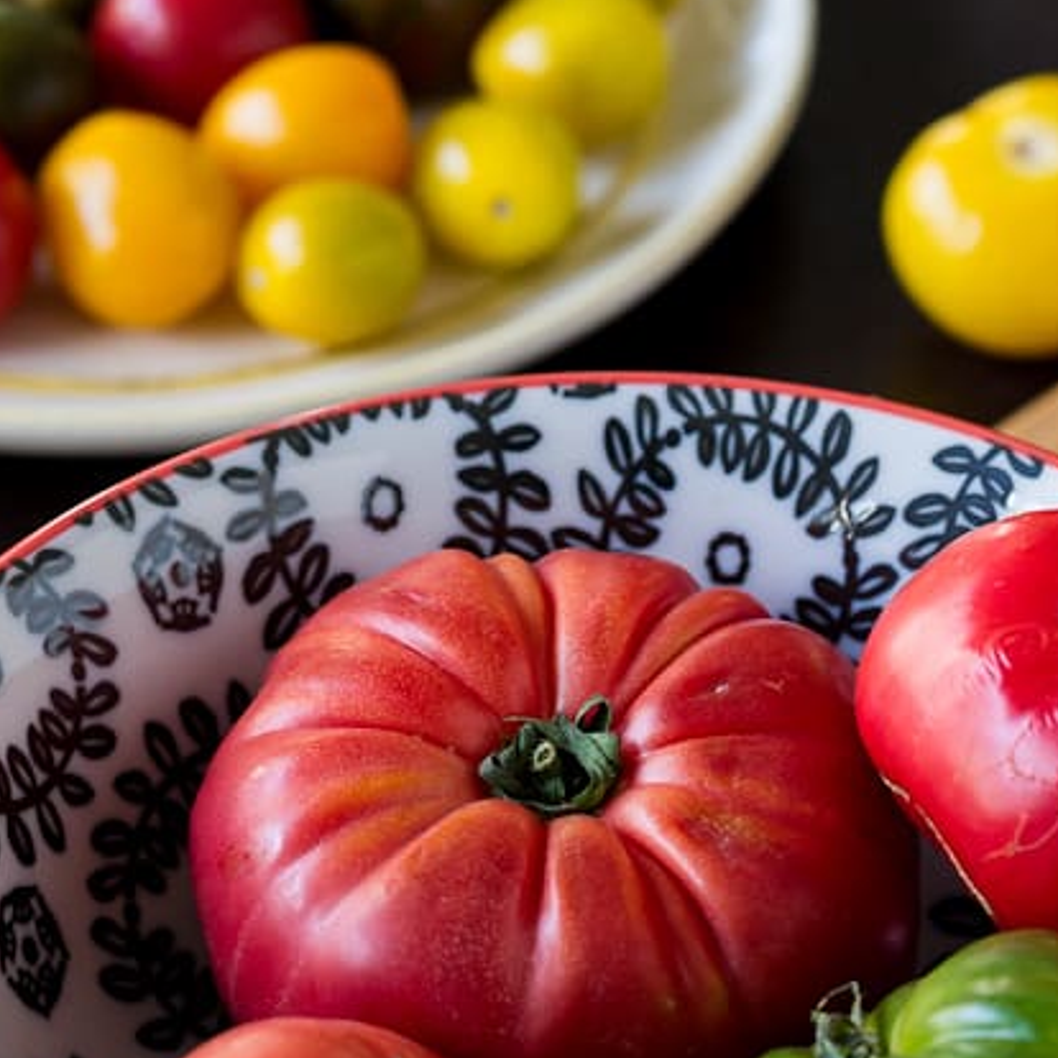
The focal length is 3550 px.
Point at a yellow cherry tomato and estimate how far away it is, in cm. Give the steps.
Position in the image: (136, 218)
Opposite edges: (95, 113), (177, 323)
Span in pixels = √((177 − 95)² + (323 − 113)²) = 225 px
Real span ≈ 3.6 cm
Distance from the camera = focal length × real span ÷ span in pixels = 3550 × 3.6 ÷ 225 = 56.8 cm
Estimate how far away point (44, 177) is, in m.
0.58
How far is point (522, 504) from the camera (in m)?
0.45
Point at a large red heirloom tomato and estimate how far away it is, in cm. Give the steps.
Position in the image: (553, 826)
Opposite edges: (200, 796), (916, 862)
Span in pixels = √((916 − 200)² + (862 − 796)²) = 719 px
Real span ≈ 8.3 cm
Distance from the camera = focal length × real span ÷ span in pixels = 3550 × 8.3 ÷ 719 = 41.0 cm
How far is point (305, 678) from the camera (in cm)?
42.1
